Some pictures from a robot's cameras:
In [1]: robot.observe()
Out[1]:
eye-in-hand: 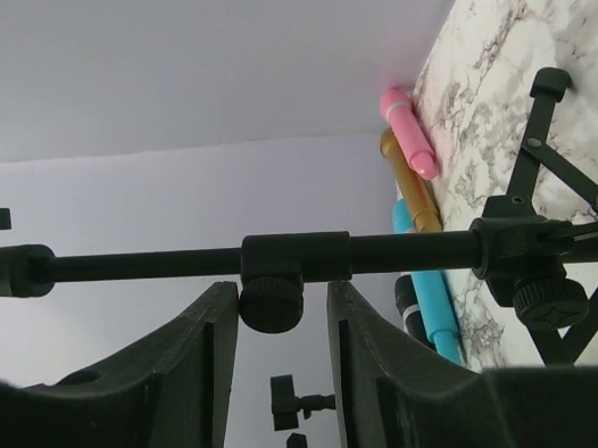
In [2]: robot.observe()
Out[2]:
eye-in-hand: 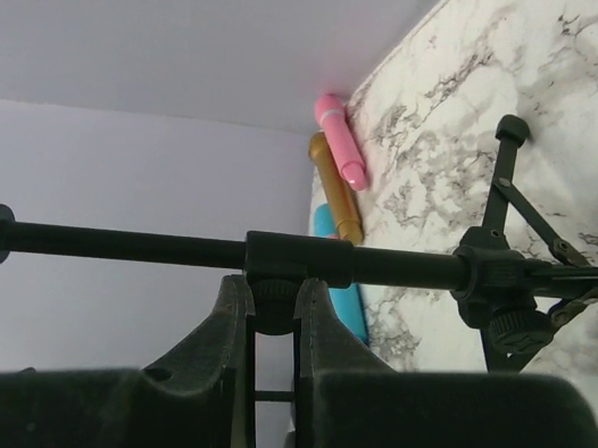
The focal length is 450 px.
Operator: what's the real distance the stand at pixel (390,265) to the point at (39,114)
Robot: 88.3 centimeters
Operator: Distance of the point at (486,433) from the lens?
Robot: 3.0 centimeters
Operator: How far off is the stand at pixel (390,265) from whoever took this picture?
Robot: 16.5 centimeters
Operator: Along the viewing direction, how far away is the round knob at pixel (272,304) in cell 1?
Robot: 14.5 centimeters
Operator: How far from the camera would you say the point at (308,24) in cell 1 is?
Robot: 47.4 centimeters
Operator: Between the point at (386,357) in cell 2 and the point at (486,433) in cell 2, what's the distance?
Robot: 41.2 centimeters
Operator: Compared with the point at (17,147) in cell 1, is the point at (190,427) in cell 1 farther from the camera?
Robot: no
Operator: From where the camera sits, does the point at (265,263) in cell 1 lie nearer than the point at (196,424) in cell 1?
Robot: no
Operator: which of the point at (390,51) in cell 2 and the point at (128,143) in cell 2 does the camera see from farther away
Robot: the point at (128,143) in cell 2
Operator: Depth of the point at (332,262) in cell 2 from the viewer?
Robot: 15.9 centimeters
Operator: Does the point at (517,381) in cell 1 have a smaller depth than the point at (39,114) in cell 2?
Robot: yes
